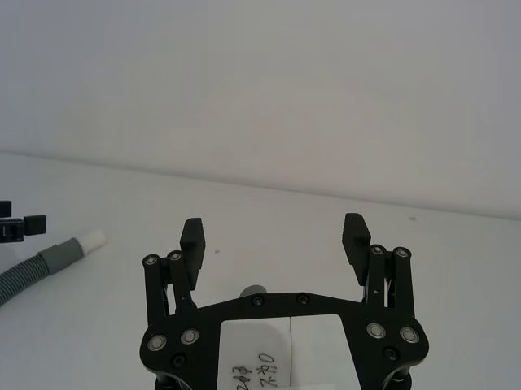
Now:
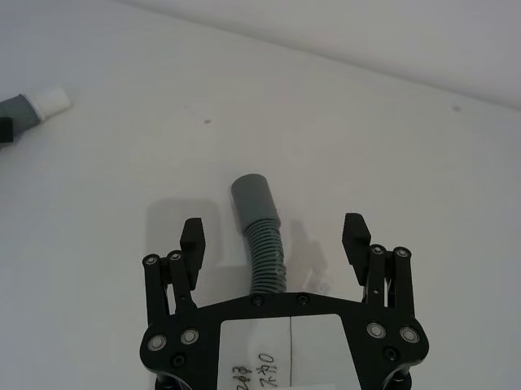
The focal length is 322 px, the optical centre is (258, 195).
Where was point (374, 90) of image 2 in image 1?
[338, 204]
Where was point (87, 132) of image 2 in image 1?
[119, 260]
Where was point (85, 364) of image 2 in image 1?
out of view
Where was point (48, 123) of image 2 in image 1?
[89, 256]
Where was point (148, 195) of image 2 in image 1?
hidden
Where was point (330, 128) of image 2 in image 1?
[307, 236]
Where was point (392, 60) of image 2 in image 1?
[349, 181]
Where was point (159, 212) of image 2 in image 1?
hidden
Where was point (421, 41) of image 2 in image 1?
[366, 166]
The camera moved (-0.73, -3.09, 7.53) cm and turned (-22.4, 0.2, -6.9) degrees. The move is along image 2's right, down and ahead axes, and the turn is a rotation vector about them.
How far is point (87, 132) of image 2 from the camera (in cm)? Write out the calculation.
In image 1: (119, 260)
Lens distortion: small
Corrected for the turn = (119, 260) rotated by (22.4, -0.2, 6.9) degrees = (117, 115)
Disparity in x = 117 - 87 = 30 px
Pixels from centre = 117 - 258 = -141 px
Depth = (focal length · move right - pixels from centre · move ahead) / disparity = (322 · (-0.73) - (-141) · 7.53) / 30 = (-235.06 - (-1061.73)) / 30 = 826.67 / 30 = 27.6 cm
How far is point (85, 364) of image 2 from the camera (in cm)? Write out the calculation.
In image 1: out of view, so can't triangulate
Depth by eye ≈ 18.9 cm
